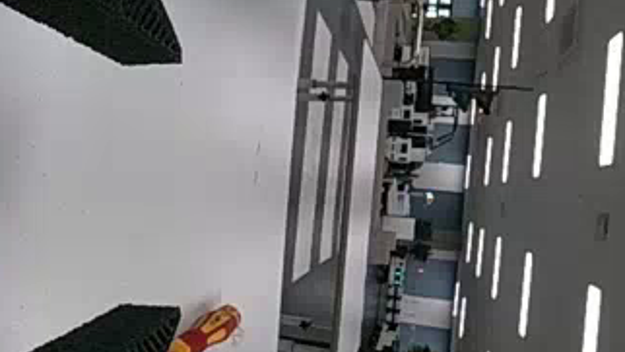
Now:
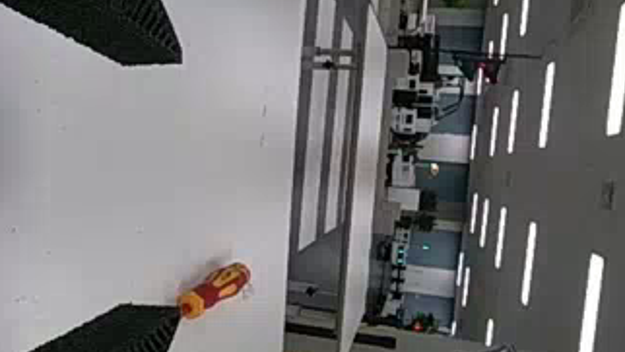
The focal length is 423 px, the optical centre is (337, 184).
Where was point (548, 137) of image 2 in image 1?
[541, 167]
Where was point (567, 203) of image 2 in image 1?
[563, 233]
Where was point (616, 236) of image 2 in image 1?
[613, 266]
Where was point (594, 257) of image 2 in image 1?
[592, 289]
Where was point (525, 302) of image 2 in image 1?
[522, 334]
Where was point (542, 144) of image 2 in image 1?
[536, 175]
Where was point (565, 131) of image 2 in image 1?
[559, 161]
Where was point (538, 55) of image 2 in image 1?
[530, 87]
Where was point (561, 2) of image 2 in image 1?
[551, 37]
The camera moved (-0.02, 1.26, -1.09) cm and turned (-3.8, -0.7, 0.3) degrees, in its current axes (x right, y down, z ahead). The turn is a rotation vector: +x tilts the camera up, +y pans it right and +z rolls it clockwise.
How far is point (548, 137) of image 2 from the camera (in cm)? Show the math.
Match in image 1: (541, 167)
Lens distortion: small
Without the rotation = (541, 167) rotated by (3.8, 0.7, -0.3) degrees = (548, 137)
Shift in x = 548 - 548 = 0 px, too small to triangulate
Estimated depth ≈ 623.4 cm
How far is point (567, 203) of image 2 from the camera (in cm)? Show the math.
Match in image 1: (563, 233)
Lens distortion: small
Without the rotation = (563, 233) rotated by (3.8, 0.7, -0.3) degrees = (569, 204)
Shift in x = 569 - 567 = 2 px, too small to triangulate
Estimated depth ≈ 507.4 cm
